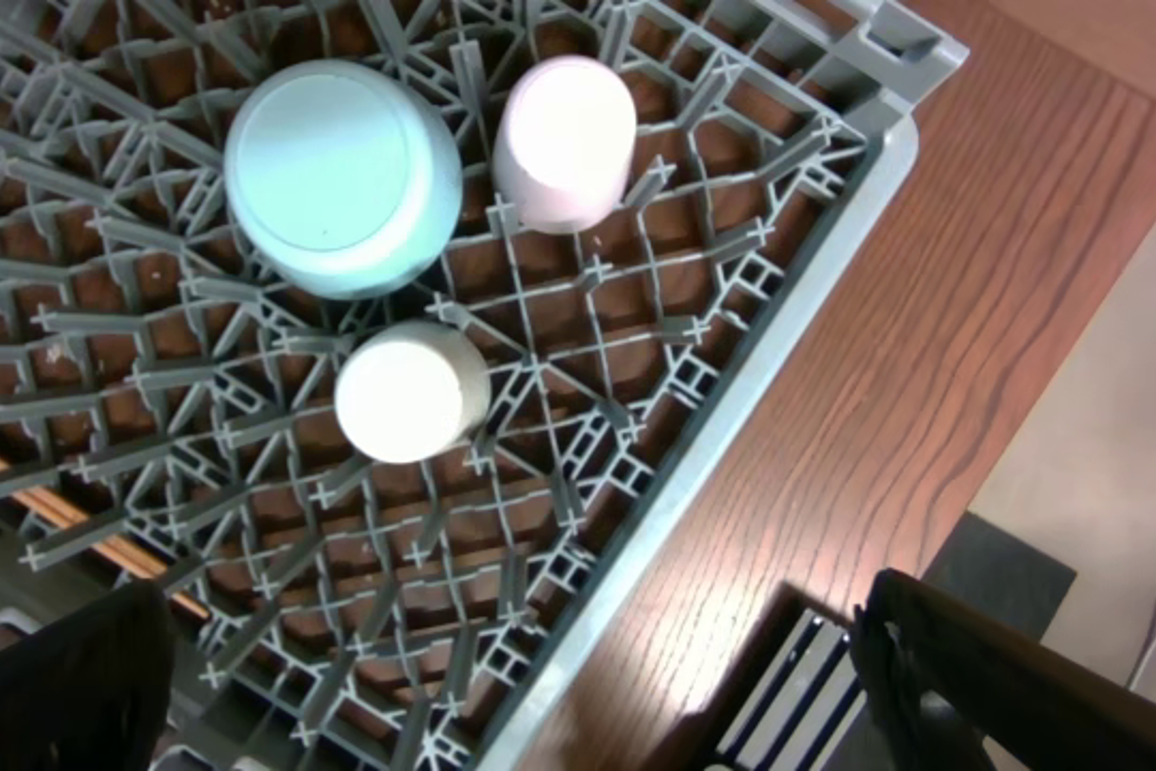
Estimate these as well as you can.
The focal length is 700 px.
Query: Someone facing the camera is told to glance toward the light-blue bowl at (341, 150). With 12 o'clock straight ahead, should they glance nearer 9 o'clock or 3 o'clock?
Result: 3 o'clock
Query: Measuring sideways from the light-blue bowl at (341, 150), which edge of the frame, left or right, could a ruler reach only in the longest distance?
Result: right
